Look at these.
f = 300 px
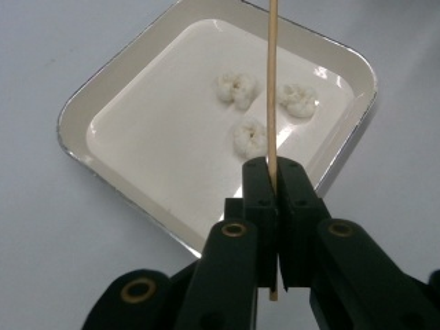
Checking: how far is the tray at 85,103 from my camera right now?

7 in

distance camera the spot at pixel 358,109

7 in

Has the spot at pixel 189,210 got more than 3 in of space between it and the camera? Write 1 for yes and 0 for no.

1

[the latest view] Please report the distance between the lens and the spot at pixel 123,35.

9 in

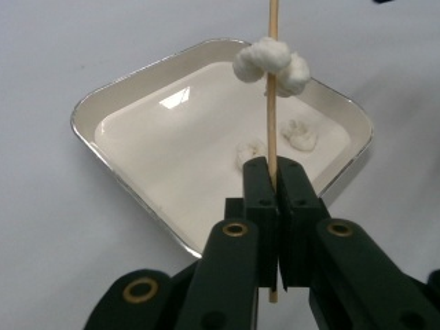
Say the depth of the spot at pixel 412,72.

10 in

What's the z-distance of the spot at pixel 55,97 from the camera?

9 in

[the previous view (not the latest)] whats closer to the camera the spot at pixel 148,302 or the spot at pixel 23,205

the spot at pixel 148,302

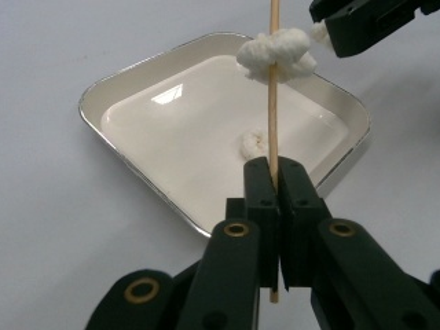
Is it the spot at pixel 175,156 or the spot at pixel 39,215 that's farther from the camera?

the spot at pixel 175,156

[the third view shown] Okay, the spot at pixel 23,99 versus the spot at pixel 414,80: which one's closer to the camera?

the spot at pixel 23,99

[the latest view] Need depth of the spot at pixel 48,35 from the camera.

10 in

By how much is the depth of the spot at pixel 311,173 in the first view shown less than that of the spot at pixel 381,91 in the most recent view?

3 in

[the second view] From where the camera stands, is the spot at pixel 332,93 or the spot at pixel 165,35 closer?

the spot at pixel 332,93

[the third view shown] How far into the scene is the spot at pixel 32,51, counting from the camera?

10 in

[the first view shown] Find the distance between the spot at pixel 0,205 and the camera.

7 in

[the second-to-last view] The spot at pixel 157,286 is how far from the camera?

2 in

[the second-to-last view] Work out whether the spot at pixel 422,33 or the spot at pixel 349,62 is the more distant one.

the spot at pixel 422,33

